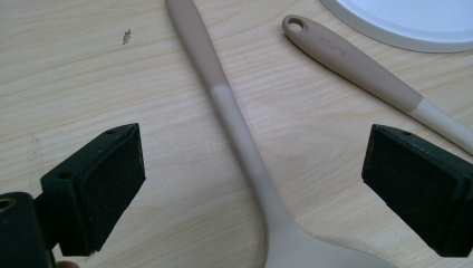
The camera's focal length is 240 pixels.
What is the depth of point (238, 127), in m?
0.157
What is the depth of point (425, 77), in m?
0.193
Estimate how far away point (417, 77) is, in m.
0.193
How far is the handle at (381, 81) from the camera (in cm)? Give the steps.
Actual size ≈ 1.8 cm
Edges: (374, 93), (388, 71)
Size in the image = √((388 − 374)² + (93 − 71)²) = 26 px
Distance from the camera = focal length × actual size / size in the image = 240 × 1.8 / 26 = 16.6 cm
